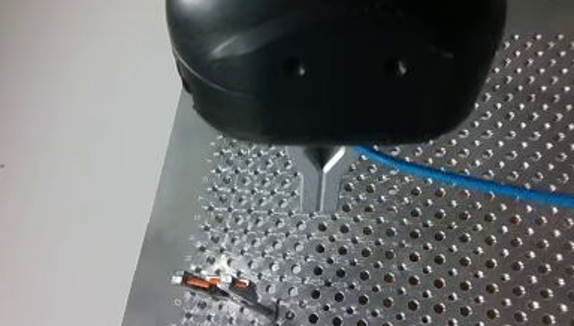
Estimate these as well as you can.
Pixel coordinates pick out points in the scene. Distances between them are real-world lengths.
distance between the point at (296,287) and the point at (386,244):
0.087m
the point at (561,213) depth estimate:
0.380m
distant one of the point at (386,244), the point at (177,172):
the point at (177,172)
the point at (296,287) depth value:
0.393m
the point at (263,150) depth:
0.458m
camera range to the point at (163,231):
0.439m
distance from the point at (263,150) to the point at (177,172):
0.092m
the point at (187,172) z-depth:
0.462m
